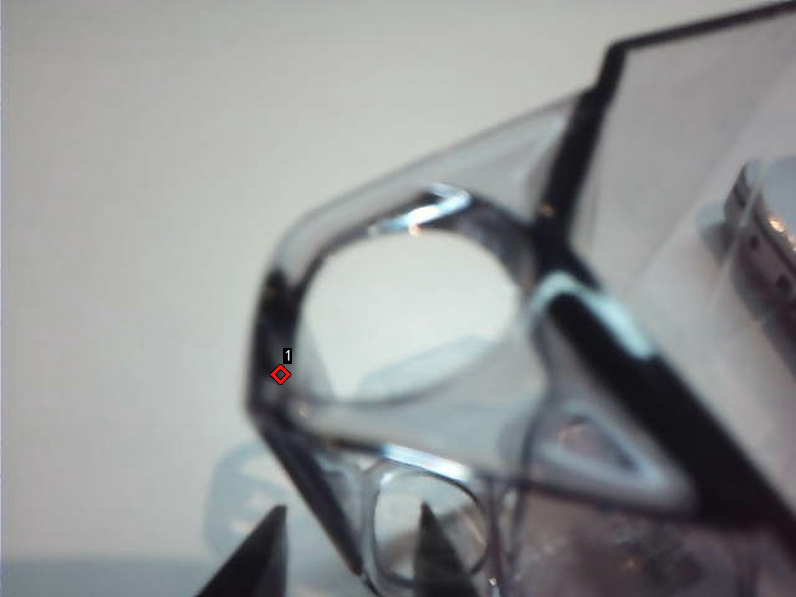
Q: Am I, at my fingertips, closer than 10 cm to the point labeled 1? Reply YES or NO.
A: YES
